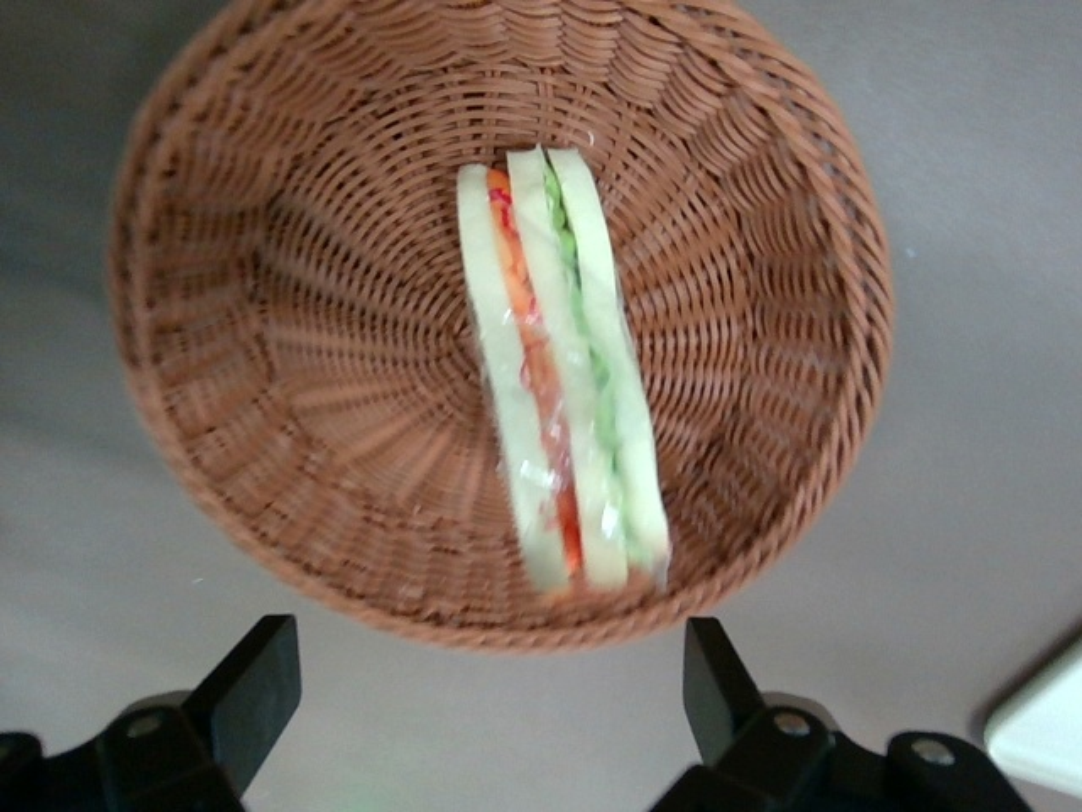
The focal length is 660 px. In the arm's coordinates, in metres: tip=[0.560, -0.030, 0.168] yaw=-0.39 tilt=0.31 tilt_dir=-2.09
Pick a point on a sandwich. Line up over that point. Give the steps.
Sandwich: pixel (562, 374)
Where the gripper would land: (512, 512)
Gap right in the picture ~ 0.015 m
Gap up in the picture ~ 0.037 m
Picture right, in the arm's axes = (cos(yaw), sin(yaw)) = (cos(-0.39), sin(-0.39)) = (0.925, -0.380)
Picture up, in the arm's axes = (-sin(yaw), cos(yaw)) = (0.380, 0.925)
Move = gap right * picture right + gap up * picture up = 0.015 * (0.925, -0.380) + 0.037 * (0.380, 0.925) = (0.028, 0.029) m
New position = tip + move = (0.560, -0.030) + (0.028, 0.029) = (0.588, -0.001) m
Distance to move = sqrt(0.028**2 + 0.029**2) = 0.040 m
Lined up to begin with (within 0.02 m)? 0.040 >= 0.02, so no
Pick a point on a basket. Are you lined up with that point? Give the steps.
Basket: pixel (289, 339)
Where the gripper would land: (512, 512)
Gap right in the picture ~ -0.107 m
Gap up in the picture ~ 0.018 m
Picture right, in the arm's axes = (cos(yaw), sin(yaw)) = (cos(-0.39), sin(-0.39)) = (0.925, -0.380)
Picture up, in the arm's axes = (-sin(yaw), cos(yaw)) = (0.380, 0.925)
Move = gap right * picture right + gap up * picture up = -0.107 * (0.925, -0.380) + 0.018 * (0.380, 0.925) = (-0.092, 0.057) m
New position = tip + move = (0.560, -0.030) + (-0.092, 0.057) = (0.468, 0.027) m
Distance to move = sqrt((-0.092)**2 + 0.057**2) = 0.108 m
Lined up (within 0.02 m)? 0.108 >= 0.02, so no
